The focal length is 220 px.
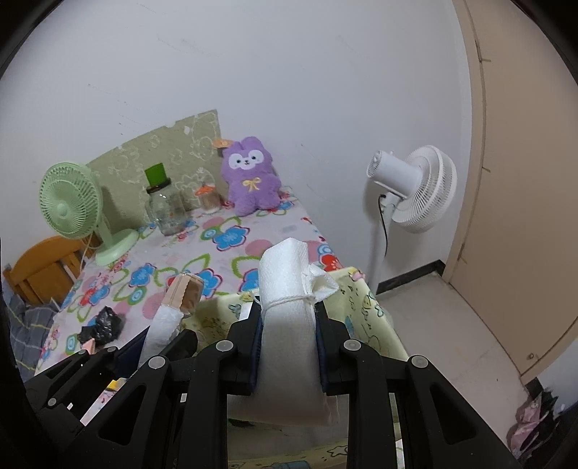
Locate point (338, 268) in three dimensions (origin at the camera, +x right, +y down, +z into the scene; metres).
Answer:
(0.081, 0.033, 0.345)

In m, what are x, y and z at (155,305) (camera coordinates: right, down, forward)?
(-0.230, 0.100, 0.330)

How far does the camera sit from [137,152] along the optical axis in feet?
1.662

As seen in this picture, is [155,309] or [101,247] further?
[101,247]

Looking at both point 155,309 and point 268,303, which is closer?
point 268,303

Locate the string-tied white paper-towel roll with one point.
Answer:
(289,306)

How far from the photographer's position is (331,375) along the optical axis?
6.6 cm

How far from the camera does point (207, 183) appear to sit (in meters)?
0.620

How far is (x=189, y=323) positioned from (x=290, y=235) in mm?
284

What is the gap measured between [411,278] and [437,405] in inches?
50.71

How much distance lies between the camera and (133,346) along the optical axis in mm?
108

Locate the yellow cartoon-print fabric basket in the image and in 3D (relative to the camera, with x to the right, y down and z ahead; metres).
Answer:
(365, 306), at (0.065, 0.049, 0.172)

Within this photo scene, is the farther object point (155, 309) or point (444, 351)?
point (444, 351)

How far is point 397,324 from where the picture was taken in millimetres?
975

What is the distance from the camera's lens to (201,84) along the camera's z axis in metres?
0.455

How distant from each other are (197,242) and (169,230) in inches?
4.56

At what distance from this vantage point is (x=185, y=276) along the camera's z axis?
0.148 metres

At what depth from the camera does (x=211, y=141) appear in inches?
21.98

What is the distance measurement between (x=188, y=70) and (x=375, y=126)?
61.0cm
